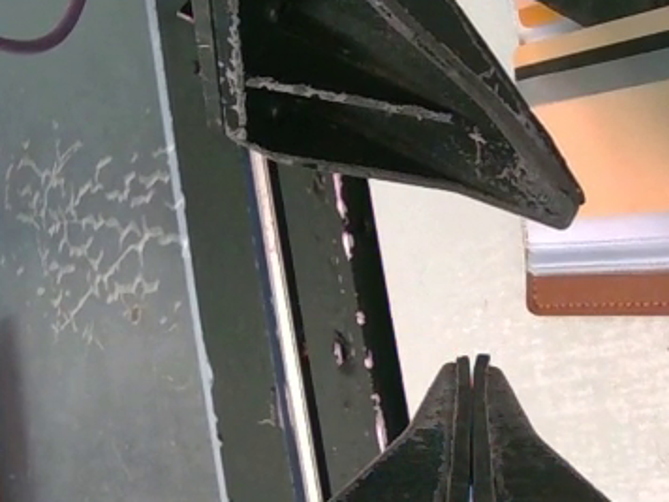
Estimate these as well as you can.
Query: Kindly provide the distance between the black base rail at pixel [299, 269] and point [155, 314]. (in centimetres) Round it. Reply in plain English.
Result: A string stretched from the black base rail at pixel [299, 269] to point [155, 314] would measure 13 centimetres.
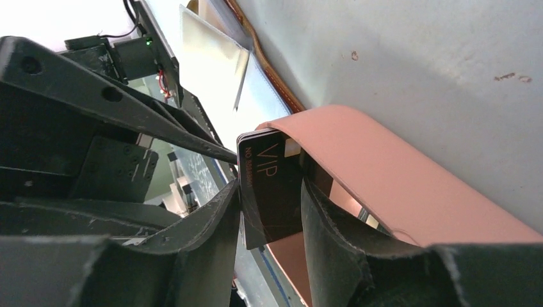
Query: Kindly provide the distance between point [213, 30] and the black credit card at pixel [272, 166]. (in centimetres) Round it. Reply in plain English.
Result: A string stretched from point [213, 30] to the black credit card at pixel [272, 166] would measure 11 centimetres.
